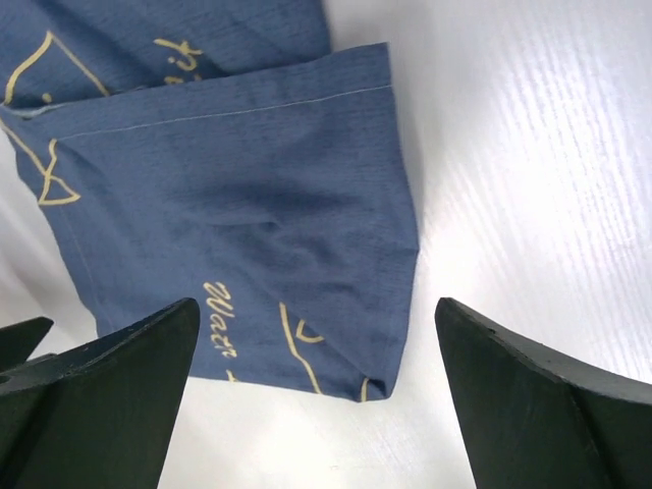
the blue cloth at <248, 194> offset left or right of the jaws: 4.9 cm left
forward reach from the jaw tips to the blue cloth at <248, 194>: 12.2 cm
